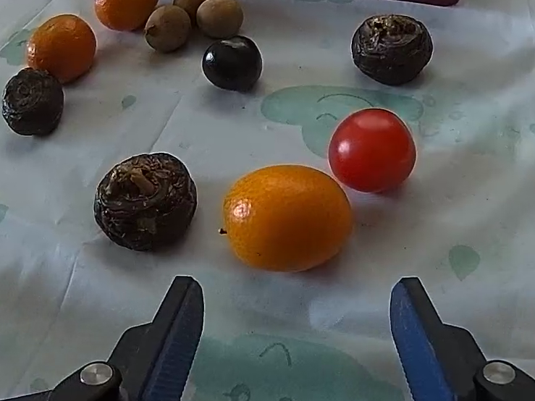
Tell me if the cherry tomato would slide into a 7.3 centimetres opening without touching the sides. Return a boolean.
true

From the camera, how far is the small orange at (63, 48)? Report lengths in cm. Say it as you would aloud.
twenty-one centimetres

